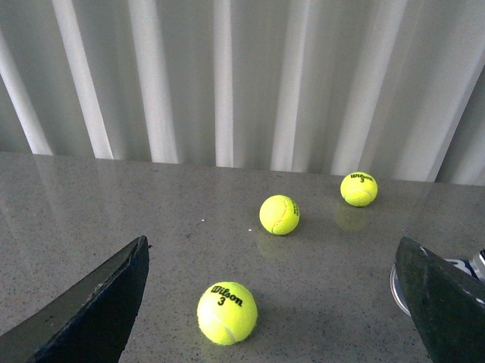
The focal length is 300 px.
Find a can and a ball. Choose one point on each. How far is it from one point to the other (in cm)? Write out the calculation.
Can: at (474, 266), depth ≈ 34.8 cm
Ball: at (226, 309), depth ≈ 32.4 cm
Offset across the image ≈ 28.9 cm
Depth offset = 34.8 - 32.4 = 2.4 cm
Distance = sqrt(offset across the image^2 + depth offset^2) = sqrt(28.9^2 + 2.4^2) = 29.0 cm
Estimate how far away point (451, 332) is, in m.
0.077
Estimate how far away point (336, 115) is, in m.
0.647
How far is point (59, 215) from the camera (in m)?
0.535
